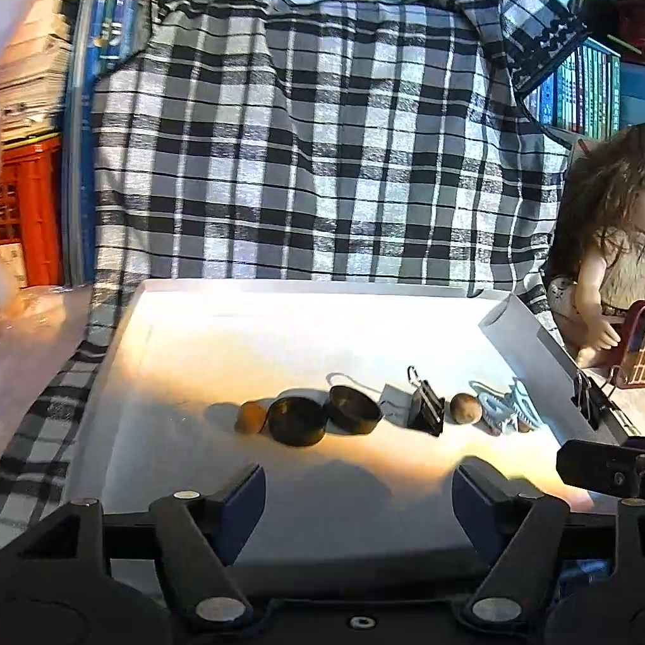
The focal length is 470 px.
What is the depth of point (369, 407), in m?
0.277
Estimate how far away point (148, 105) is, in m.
0.287
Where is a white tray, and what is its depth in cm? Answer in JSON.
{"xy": [359, 512], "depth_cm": 22.6}
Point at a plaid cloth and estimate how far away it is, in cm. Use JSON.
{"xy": [271, 136], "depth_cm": 31.6}
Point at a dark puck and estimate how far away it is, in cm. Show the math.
Pixel: (295, 421)
Endpoints: (267, 417), (325, 425)
Apparent size = √((325 − 267)² + (425 − 417)²) = 59 px
Physical size ≈ 3.3 cm
Depth = focal length × physical size ÷ apparent size = 470 × 3.3 ÷ 59 = 26.3 cm
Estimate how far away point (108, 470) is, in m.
0.214
